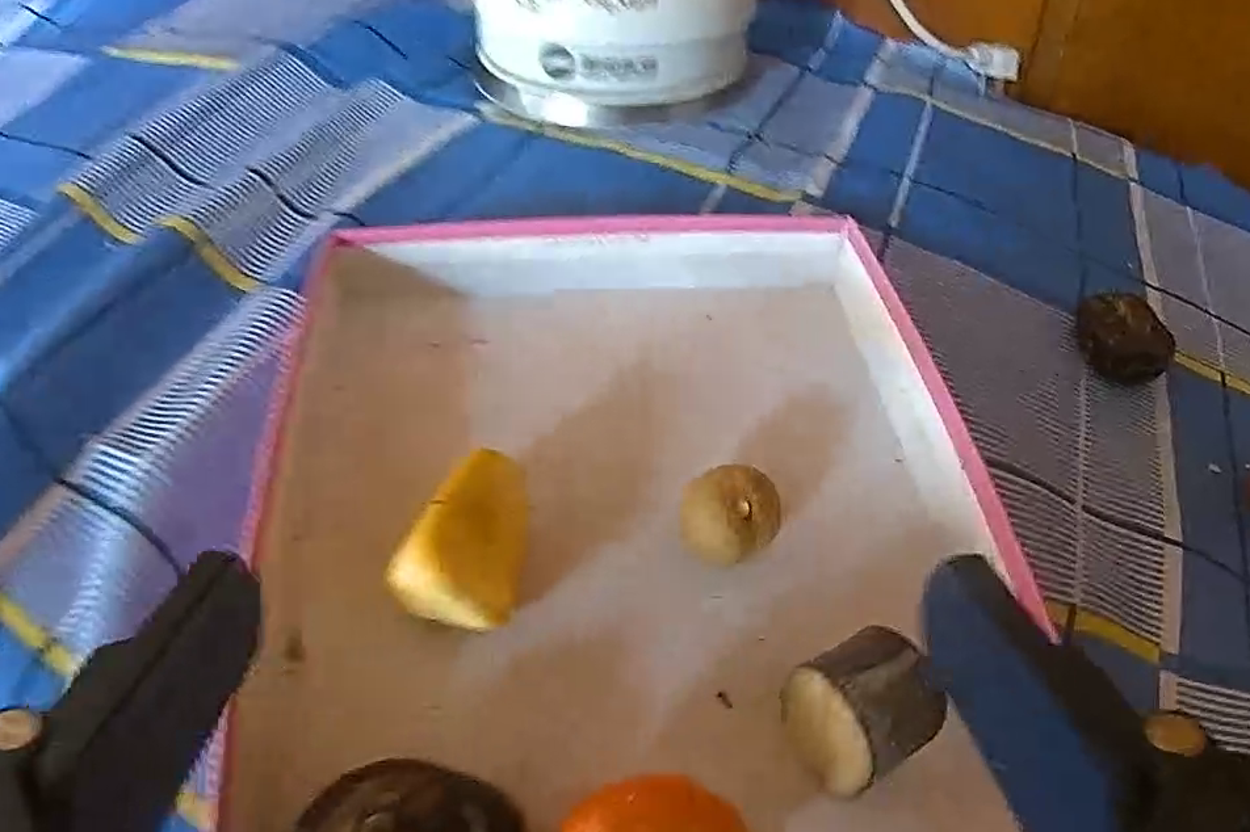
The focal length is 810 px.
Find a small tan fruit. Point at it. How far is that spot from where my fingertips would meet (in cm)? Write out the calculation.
Where the fingertips would meet: pixel (588, 532), depth ≈ 13.1 cm
Small tan fruit: pixel (730, 511), depth ≈ 19.3 cm
Ahead = object depth − fingertip depth = 19.3 − 13.1 = 6.2 cm
Right of the fingertips ≈ 3.5 cm
Down from the fingertips ≈ 1.2 cm
Distance = √(ahead² + right² + down²) = √(6.2² + 3.5² + 1.2²) = 7.2 cm
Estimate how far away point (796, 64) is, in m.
0.458
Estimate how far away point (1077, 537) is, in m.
0.214
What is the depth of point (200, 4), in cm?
54.9
